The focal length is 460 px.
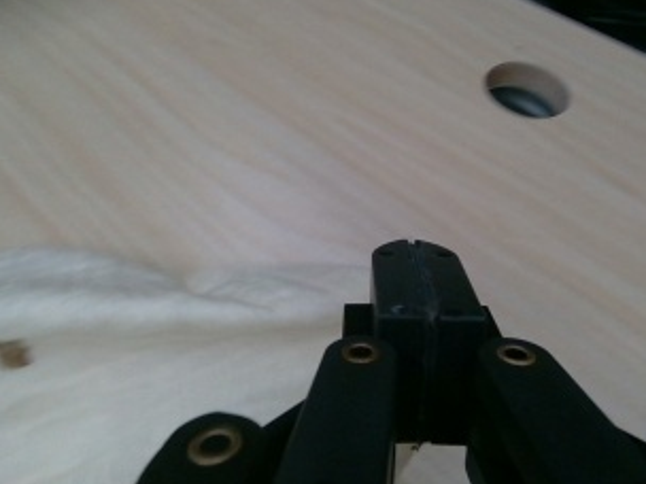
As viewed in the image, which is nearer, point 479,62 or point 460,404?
point 460,404

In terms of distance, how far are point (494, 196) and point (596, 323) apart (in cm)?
7.2

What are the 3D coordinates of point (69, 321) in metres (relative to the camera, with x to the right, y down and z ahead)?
(-0.096, 0.030, 0.184)

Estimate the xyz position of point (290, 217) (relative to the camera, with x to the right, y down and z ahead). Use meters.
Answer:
(-0.014, -0.011, 0.209)

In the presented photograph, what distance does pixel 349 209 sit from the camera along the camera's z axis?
21.1cm

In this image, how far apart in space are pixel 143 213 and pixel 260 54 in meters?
0.12

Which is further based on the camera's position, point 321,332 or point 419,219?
point 419,219

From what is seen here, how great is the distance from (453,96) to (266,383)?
18.2 centimetres

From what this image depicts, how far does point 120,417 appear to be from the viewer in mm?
164

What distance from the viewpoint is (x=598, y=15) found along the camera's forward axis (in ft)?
4.33

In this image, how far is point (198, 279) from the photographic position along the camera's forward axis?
193 millimetres

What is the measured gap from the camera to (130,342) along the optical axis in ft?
0.59

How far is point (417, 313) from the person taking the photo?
7.6 centimetres

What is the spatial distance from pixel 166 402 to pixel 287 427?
118 mm

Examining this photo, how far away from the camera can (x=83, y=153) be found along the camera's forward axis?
23.0 centimetres

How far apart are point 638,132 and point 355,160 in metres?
0.16

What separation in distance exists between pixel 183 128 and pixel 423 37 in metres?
0.15

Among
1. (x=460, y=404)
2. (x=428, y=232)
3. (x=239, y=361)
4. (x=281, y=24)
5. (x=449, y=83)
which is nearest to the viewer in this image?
(x=460, y=404)

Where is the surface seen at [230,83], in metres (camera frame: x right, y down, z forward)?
(-0.050, -0.087, 0.258)

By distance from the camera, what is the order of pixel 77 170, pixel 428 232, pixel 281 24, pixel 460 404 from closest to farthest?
pixel 460 404 → pixel 428 232 → pixel 77 170 → pixel 281 24

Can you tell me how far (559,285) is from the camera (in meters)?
0.19

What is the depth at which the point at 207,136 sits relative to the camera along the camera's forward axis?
0.775 ft

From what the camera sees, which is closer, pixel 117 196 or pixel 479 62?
pixel 117 196
